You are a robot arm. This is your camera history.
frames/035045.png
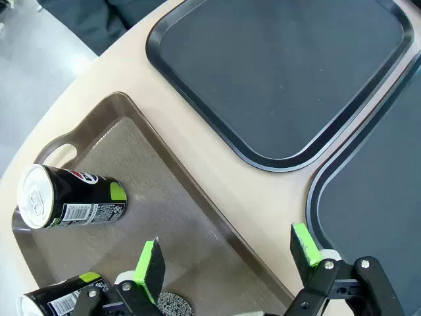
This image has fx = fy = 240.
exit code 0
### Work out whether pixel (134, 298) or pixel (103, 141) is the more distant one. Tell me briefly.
Pixel (103, 141) is the farther one.

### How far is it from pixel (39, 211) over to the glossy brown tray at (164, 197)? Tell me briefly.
Straight line: 5.3 inches.

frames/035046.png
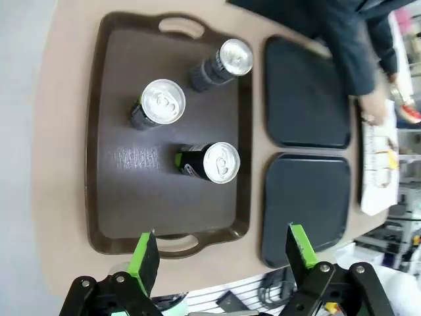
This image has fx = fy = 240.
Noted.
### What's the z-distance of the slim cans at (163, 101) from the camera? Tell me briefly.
It's about 10.1 inches away.

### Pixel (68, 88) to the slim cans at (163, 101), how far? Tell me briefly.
7.0 inches

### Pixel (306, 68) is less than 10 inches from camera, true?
No.

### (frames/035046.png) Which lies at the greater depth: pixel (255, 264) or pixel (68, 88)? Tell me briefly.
Farther: pixel (255, 264)

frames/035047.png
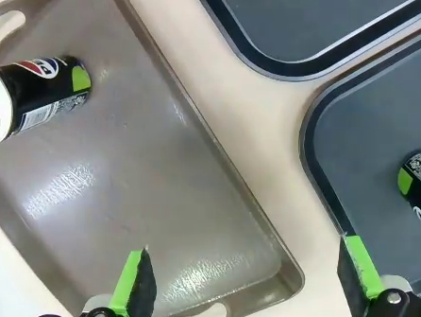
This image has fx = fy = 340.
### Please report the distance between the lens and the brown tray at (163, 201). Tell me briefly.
The depth is 13.0 inches.

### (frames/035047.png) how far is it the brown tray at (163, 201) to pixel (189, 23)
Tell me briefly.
The distance is about 6.6 inches.

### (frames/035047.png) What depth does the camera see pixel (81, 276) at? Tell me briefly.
15.1 inches.

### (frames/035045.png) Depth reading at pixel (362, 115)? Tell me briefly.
That's 9.1 inches.

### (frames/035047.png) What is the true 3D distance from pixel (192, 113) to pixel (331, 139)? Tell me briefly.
Straight line: 4.9 inches.

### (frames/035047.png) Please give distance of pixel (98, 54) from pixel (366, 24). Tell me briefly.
I get 9.3 inches.

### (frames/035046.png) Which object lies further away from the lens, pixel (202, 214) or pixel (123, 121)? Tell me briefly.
Pixel (202, 214), I'd say.

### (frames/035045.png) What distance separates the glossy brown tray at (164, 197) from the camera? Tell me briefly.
10.0 inches from the camera.

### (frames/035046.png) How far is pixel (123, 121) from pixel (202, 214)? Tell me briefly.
Around 8.3 inches, point to point.

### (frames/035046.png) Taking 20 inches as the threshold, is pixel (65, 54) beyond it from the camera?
No.

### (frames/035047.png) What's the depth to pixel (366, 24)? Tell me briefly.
Close to 9.8 inches.

